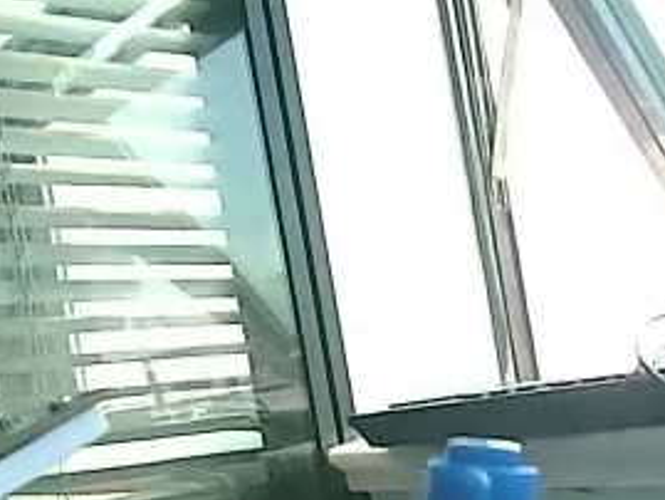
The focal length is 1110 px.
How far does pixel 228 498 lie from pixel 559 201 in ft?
1.222

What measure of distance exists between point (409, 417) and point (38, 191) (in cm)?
26.8

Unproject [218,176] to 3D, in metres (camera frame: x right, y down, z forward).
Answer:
(-0.075, -0.048, 0.790)

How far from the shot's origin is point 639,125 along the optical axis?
96.7cm

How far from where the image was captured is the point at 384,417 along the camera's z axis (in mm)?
654

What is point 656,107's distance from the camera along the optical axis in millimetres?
949

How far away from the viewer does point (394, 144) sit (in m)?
0.838

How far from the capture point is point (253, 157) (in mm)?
798

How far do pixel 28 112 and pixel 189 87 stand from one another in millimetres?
107

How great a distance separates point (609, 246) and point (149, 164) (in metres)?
0.399

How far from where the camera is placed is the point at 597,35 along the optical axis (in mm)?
937

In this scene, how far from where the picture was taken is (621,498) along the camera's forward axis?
0.579 m

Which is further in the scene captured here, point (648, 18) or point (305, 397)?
point (648, 18)

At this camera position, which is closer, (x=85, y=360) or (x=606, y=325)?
(x=85, y=360)

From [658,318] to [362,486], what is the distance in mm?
366

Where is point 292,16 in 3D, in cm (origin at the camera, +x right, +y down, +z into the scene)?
(-2.5, -16.0, 81.0)

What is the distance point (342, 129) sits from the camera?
816 millimetres

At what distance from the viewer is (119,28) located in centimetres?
77.4

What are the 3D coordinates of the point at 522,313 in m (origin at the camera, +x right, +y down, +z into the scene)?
(0.149, 0.048, 0.876)

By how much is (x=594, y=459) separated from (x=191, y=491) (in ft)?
1.001

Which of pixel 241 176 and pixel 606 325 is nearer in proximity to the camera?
pixel 241 176
